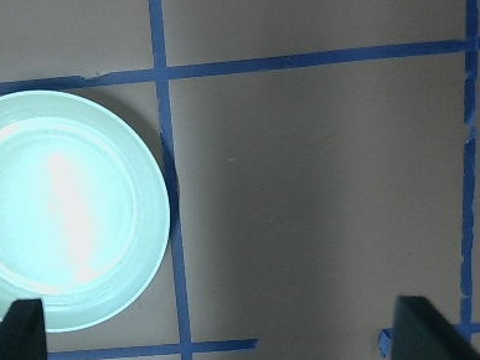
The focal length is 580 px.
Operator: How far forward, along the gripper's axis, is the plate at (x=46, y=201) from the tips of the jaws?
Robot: About 12.0 in along the axis.
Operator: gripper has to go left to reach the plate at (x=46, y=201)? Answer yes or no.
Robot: Yes
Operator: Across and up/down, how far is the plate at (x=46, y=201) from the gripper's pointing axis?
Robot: It's 4.9 in to the left and 1.9 in down.
